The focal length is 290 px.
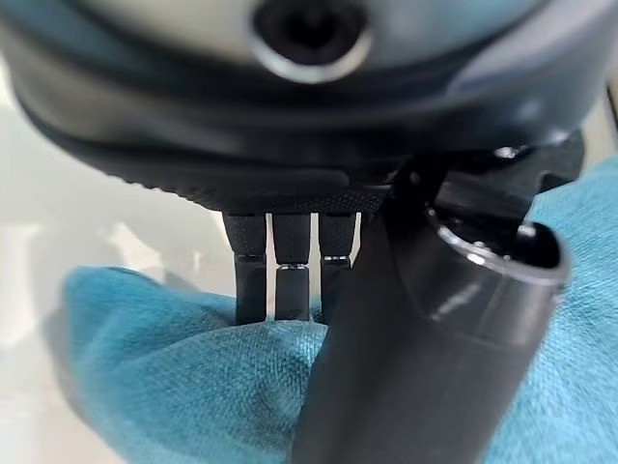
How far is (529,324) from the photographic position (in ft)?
0.188

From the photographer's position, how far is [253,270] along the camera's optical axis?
0.131 m

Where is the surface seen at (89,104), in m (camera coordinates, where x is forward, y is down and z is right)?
(0.052, -0.025, -0.042)

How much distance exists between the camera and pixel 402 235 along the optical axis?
0.063 metres

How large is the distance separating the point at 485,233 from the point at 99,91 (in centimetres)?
7.7

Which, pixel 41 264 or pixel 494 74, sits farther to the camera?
pixel 41 264

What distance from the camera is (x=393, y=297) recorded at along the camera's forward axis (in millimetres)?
64

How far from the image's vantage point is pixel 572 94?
0.051m

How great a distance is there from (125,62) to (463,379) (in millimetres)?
85

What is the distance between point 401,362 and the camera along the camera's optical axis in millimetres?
64

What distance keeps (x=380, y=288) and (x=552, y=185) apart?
4.3 cm

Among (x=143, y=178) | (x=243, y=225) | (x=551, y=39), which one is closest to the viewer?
(x=551, y=39)

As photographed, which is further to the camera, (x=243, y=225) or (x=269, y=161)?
(x=243, y=225)

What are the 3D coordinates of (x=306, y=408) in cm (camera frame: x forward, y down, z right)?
(8.5, 4.8, -0.5)

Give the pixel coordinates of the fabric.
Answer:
(194, 388)

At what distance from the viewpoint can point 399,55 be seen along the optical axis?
45mm

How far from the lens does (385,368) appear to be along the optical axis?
6.6 cm

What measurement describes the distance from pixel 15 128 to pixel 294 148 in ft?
0.619
